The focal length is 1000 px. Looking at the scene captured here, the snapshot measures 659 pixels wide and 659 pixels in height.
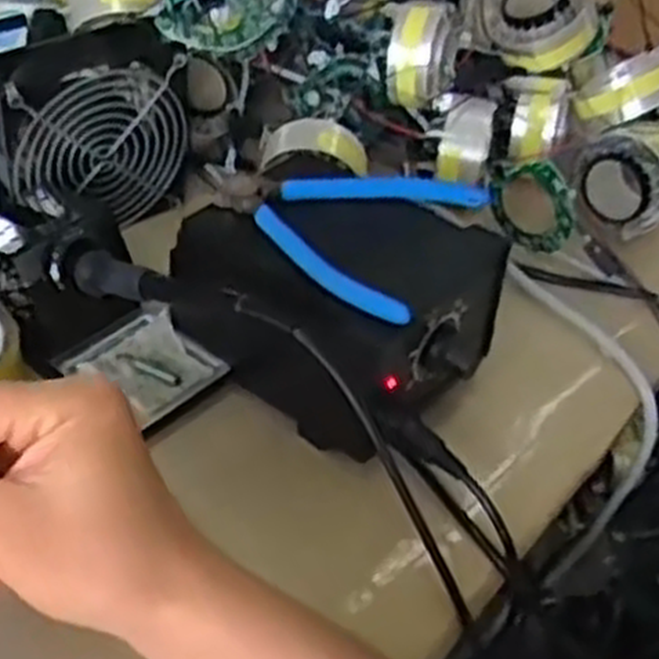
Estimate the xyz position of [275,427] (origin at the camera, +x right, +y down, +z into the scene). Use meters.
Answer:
(-0.029, 0.052, 0.526)

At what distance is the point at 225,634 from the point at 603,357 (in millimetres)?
333

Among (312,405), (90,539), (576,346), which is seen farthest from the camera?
(576,346)

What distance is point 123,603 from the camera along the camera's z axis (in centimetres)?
32.9

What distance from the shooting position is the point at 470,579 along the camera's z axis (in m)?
0.488

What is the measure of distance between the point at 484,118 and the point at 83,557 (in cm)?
43.8

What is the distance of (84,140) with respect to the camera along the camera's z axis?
58.5 centimetres

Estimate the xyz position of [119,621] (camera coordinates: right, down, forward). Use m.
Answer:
(-0.072, 0.100, 0.331)

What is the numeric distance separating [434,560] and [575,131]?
1.260ft

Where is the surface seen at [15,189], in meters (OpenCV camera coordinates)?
(-0.181, -0.080, 0.566)

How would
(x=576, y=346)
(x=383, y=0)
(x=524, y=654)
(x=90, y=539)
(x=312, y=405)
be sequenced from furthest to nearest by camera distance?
(x=524, y=654), (x=383, y=0), (x=576, y=346), (x=312, y=405), (x=90, y=539)

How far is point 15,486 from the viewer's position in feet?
1.057

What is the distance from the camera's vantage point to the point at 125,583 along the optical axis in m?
0.329

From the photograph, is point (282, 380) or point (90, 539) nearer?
point (90, 539)

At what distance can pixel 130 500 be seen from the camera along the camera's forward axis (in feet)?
1.093

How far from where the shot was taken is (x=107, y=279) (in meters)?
0.509

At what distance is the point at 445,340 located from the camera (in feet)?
1.684

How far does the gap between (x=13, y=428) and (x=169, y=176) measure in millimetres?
342

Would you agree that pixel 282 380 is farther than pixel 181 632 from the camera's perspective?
Yes

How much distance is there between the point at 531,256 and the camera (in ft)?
2.164

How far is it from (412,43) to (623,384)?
251 millimetres

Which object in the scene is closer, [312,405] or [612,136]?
[312,405]

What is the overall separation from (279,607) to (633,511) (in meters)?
0.634
